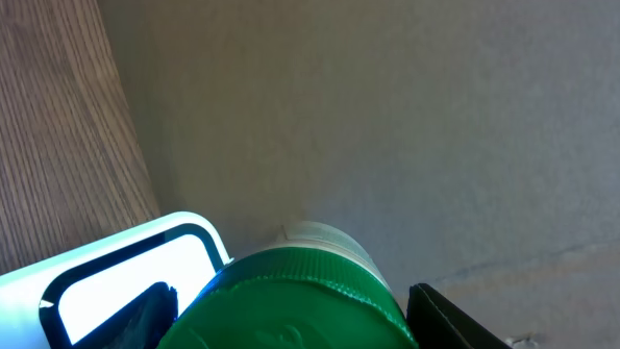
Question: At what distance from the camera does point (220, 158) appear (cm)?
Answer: The depth is 28cm.

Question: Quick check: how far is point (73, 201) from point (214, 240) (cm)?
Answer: Roughly 11cm.

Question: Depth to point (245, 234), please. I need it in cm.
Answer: It's 27cm away.

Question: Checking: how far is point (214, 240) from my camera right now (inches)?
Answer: 7in.

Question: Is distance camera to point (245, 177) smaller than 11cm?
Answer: no

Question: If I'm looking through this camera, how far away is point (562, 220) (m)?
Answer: That's 0.19m.

